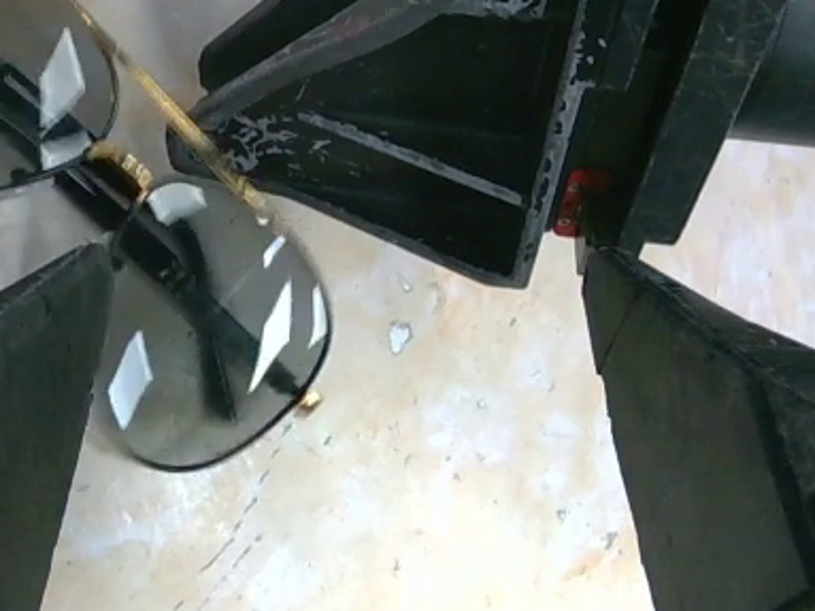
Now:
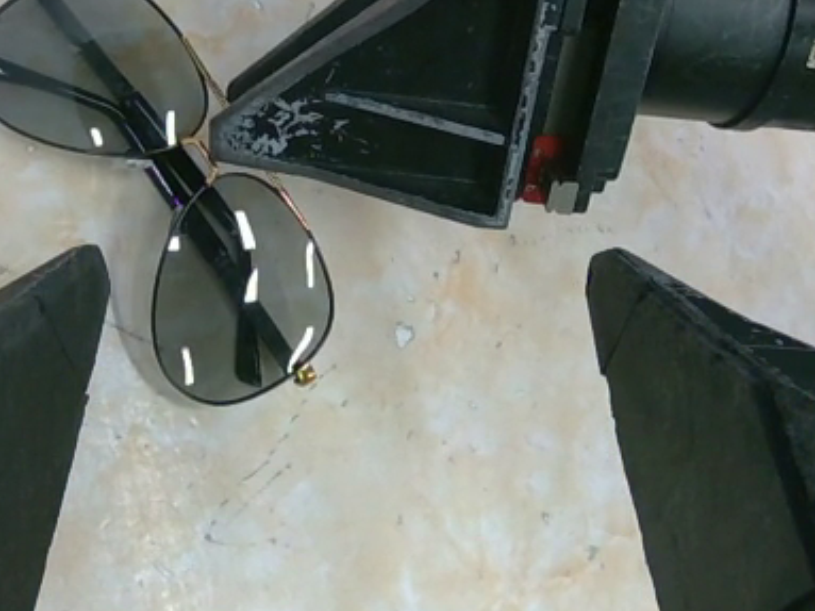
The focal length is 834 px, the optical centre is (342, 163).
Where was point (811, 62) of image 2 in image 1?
moved
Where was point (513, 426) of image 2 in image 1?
[528, 419]
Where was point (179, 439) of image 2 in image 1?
[112, 544]
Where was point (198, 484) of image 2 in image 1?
[143, 591]
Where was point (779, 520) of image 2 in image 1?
on the gripper
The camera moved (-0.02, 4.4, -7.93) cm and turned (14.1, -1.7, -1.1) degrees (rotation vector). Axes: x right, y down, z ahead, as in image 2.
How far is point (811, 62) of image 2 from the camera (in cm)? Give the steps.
In image 1: it moved, so can't triangulate
Depth by eye ≈ 18.9 cm
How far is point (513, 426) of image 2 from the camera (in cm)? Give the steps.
In image 1: (528, 419)
Lens distortion: small
Without the rotation = (528, 419) rotated by (-14.1, 1.7, 1.1) degrees = (570, 675)
Parallax in y = 675 - 426 = 249 px
Pixels from centre = 675 - 163 = 512 px
Depth = (focal length × move down - pixels from centre × move ahead) / parallax = (834 × 4.4 - 512 × (-7.93)) / 249 = (3669.6 - (-4060.16)) / 249 = 7729.76 / 249 = 31.0 cm
